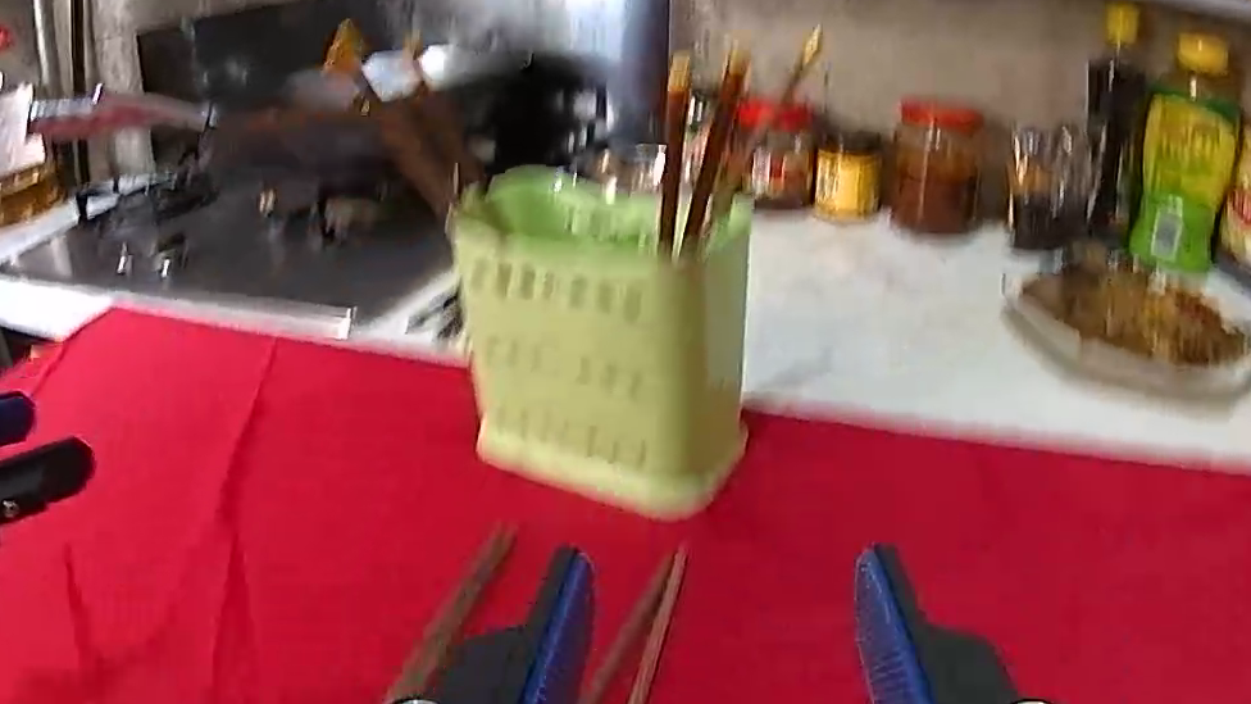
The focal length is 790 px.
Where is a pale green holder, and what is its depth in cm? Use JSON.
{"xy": [606, 355], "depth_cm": 35.9}
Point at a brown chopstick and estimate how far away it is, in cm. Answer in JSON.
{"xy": [500, 546], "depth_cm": 35.5}
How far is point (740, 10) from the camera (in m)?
0.771
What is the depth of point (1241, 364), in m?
0.481
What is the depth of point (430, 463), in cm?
41.2
